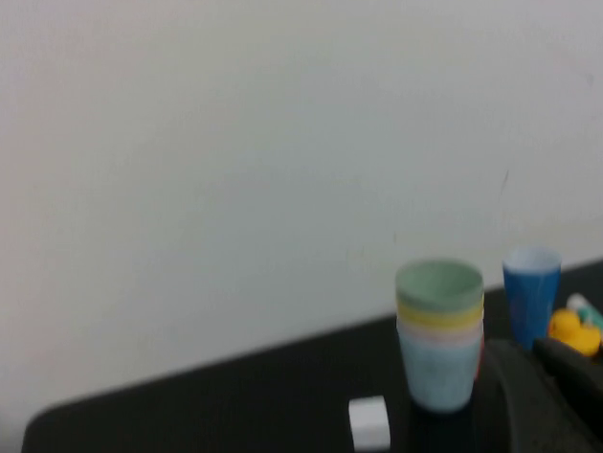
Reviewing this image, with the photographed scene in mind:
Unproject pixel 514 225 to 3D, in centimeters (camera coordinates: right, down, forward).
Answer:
(27.6, -0.1, 75.9)

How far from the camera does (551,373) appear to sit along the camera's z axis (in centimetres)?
10.0

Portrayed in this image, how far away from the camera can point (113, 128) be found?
1.863 ft

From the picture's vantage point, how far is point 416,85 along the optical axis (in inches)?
25.31

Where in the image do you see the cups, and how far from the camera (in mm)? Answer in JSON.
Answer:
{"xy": [439, 332], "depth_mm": 510}

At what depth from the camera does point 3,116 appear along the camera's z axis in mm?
537

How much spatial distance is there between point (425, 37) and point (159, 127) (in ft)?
0.966

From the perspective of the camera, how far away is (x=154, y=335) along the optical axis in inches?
26.31

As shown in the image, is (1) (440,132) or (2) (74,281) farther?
(1) (440,132)

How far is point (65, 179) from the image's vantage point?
573 millimetres

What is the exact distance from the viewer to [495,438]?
10.2 cm

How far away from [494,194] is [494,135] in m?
0.077

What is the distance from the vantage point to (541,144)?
721 mm

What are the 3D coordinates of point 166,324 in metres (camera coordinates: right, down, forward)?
(-0.155, 0.112, 0.667)

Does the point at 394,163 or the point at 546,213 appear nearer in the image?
the point at 394,163

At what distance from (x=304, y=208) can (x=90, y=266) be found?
0.238 metres

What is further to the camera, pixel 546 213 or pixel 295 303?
pixel 546 213

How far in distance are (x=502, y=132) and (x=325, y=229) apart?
240mm
